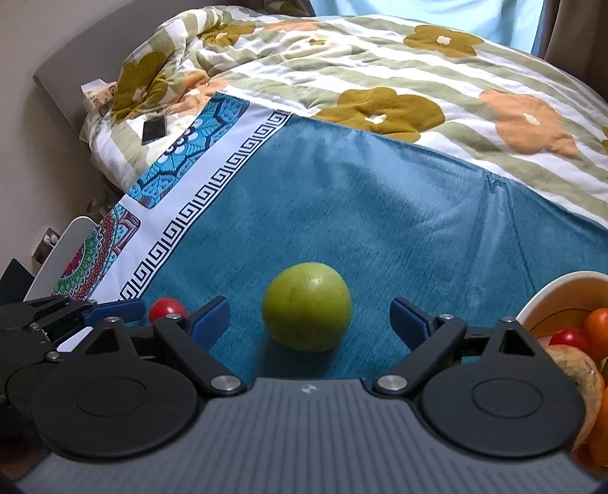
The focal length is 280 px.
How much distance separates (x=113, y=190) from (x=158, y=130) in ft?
1.897

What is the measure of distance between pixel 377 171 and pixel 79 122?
48.32 inches

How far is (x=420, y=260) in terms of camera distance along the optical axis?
0.637ft

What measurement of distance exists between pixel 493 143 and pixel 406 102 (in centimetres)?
21.9

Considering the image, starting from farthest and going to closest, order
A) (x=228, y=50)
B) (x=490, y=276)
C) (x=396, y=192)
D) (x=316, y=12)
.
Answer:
1. (x=316, y=12)
2. (x=228, y=50)
3. (x=396, y=192)
4. (x=490, y=276)

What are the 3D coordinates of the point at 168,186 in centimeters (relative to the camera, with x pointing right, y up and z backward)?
(-15.5, 5.5, -28.7)

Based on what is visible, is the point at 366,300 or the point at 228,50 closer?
the point at 366,300

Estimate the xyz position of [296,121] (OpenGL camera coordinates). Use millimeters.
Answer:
(-12, 130, -308)

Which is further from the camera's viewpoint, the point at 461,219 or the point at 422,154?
the point at 422,154

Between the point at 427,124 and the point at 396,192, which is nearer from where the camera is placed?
the point at 396,192

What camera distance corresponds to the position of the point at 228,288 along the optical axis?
0.211m

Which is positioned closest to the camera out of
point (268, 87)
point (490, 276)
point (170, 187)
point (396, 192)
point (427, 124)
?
point (490, 276)

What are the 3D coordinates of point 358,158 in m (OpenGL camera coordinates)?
(0.048, 0.072, -0.257)

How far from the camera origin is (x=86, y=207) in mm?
1032

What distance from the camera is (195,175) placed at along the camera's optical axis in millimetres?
288

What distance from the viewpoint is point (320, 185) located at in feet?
0.813

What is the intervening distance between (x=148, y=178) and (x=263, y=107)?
16.8 centimetres

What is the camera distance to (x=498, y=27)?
0.817 meters

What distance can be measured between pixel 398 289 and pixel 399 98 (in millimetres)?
552

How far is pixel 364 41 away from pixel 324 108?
1.391 ft

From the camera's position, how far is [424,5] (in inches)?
36.39

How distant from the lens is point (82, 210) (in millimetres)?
1018

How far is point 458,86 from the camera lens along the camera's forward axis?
0.589 m
